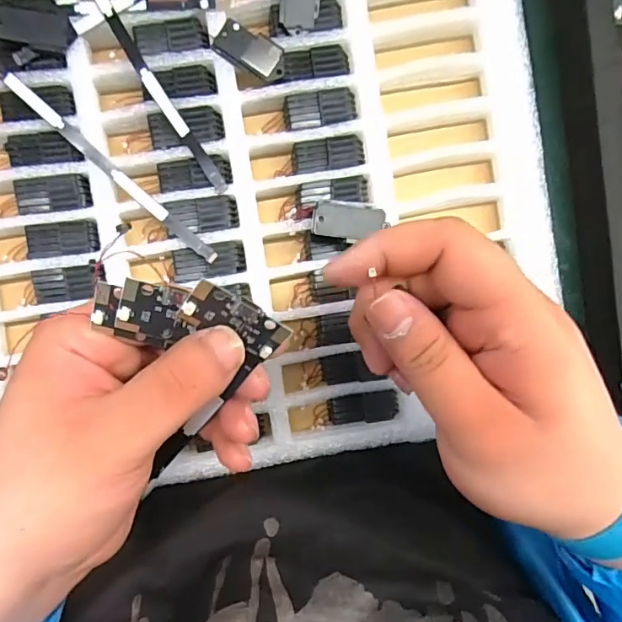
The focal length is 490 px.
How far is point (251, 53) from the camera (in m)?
0.27
